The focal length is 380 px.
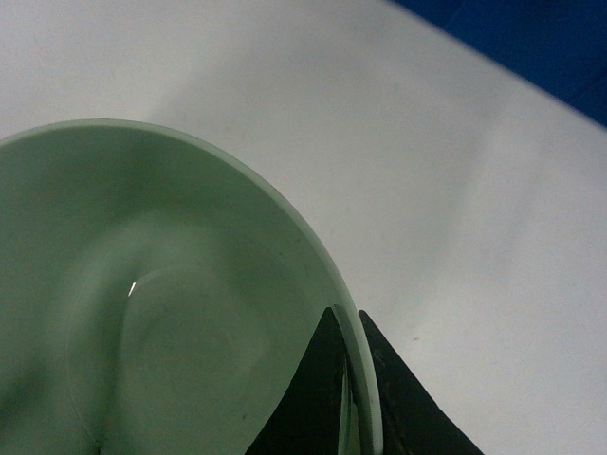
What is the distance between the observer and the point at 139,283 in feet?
0.407

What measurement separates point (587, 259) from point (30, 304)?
0.228m

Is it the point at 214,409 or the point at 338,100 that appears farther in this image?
the point at 338,100

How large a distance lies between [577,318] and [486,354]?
0.049 meters

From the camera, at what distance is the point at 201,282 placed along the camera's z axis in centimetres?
12.2

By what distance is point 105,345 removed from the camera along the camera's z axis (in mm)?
122

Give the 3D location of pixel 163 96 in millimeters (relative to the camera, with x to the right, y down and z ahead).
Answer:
(-67, -64, 172)

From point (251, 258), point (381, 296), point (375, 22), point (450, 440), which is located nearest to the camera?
point (450, 440)

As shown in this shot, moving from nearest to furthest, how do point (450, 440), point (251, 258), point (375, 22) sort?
point (450, 440) → point (251, 258) → point (375, 22)

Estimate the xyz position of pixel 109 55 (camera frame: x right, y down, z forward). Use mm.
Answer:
(-92, -83, 173)

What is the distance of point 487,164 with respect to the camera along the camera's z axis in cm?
18.8

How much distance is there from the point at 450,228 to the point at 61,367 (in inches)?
6.34

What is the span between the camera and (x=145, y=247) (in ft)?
0.398

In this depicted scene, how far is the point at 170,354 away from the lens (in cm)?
12.1

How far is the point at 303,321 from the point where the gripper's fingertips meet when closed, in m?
0.014

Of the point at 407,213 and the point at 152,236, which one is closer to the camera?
the point at 152,236

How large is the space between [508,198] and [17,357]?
205 mm

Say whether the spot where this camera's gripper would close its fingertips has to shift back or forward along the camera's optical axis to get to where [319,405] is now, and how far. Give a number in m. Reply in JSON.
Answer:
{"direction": "back", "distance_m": 0.035}

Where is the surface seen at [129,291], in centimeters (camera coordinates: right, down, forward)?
(-5.9, 1.8, 12.4)

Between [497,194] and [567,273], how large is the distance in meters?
0.049

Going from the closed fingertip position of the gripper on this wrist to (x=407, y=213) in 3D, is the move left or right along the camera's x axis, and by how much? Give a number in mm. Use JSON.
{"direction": "right", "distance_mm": 35}

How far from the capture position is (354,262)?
16.5cm

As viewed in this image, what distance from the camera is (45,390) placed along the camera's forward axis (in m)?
0.117

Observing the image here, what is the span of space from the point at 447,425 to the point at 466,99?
0.177 m

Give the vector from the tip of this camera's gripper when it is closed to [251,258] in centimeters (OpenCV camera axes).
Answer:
(-2.7, -1.6, 1.5)

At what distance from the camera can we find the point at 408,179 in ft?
0.591

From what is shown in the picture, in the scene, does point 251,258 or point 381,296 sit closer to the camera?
point 251,258
